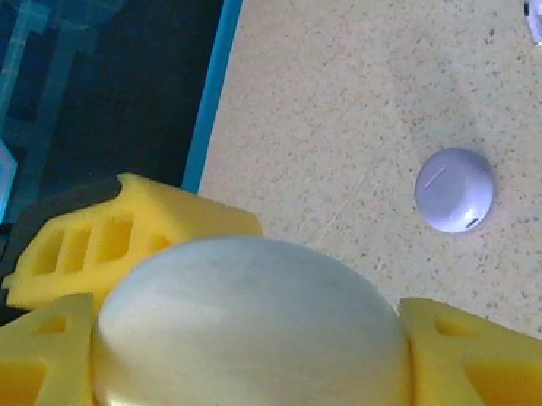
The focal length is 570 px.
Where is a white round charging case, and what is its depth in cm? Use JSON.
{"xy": [253, 342], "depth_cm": 7.7}
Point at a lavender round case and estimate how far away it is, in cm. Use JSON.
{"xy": [453, 189], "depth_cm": 32.2}
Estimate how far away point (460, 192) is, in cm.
31.7
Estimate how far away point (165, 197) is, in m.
0.111
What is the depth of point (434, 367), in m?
0.068
